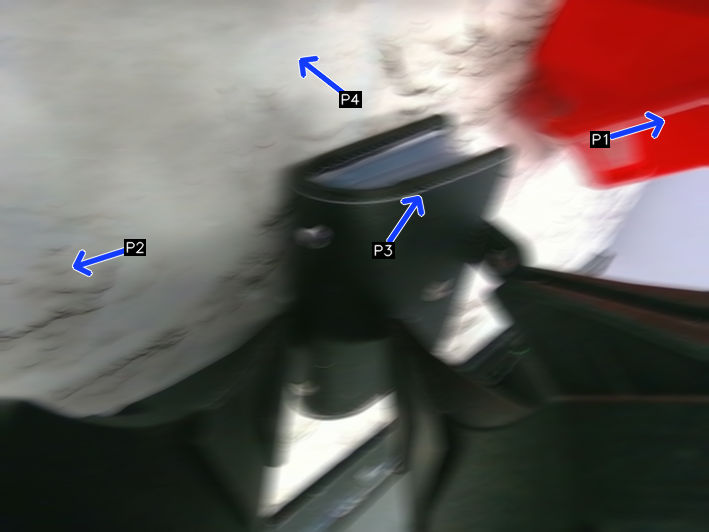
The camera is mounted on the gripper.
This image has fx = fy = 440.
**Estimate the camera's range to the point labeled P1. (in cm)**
22.6 cm

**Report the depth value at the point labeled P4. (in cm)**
10.0 cm

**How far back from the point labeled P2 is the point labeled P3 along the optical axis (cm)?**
3.4 cm

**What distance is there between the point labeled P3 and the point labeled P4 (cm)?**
4.7 cm

